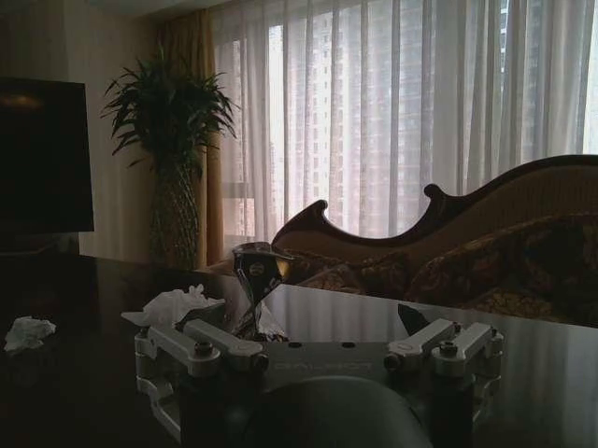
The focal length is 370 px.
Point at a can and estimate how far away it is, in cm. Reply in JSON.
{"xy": [258, 276], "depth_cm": 29.4}
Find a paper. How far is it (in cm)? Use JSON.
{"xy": [173, 305], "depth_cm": 38.5}
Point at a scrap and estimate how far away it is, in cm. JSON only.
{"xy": [29, 334], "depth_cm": 34.1}
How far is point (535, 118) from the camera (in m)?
1.926
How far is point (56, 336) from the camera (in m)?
0.369
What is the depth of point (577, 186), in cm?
132.6
